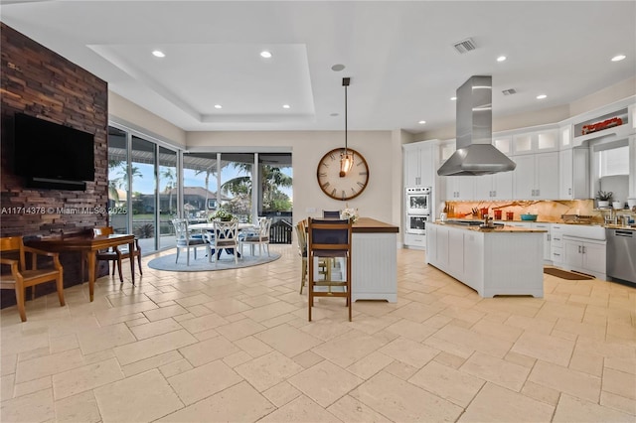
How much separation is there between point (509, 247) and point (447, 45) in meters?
2.54

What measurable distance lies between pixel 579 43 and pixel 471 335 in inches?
141

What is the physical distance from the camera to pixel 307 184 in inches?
286

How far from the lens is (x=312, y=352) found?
2.14 m

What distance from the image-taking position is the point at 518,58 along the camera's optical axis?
355 cm

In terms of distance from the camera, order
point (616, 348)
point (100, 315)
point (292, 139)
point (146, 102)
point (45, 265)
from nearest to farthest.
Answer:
point (616, 348), point (100, 315), point (45, 265), point (146, 102), point (292, 139)

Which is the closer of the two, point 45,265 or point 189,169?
point 45,265

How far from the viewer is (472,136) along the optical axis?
421 centimetres

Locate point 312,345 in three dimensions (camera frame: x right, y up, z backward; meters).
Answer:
(-0.04, -1.08, -2.26)

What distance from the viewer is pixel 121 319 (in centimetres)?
277

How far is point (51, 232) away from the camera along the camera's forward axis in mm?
3496

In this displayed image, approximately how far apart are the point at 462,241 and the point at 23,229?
18.0 ft

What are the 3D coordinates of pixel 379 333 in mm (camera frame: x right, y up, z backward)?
(541, -1077, -2467)

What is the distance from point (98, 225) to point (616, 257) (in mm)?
7646

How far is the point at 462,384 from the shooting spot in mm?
1753

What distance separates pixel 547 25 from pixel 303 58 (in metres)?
2.80

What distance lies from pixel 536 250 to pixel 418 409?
9.52ft

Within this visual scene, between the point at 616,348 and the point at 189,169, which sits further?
the point at 189,169

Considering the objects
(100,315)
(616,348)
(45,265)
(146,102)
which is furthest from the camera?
(146,102)

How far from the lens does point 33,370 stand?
1899 mm

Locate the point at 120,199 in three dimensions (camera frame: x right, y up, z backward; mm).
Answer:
(-3760, 237, -5312)

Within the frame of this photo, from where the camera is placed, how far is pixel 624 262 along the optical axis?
3.88 m

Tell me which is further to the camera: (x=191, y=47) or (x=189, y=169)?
(x=189, y=169)
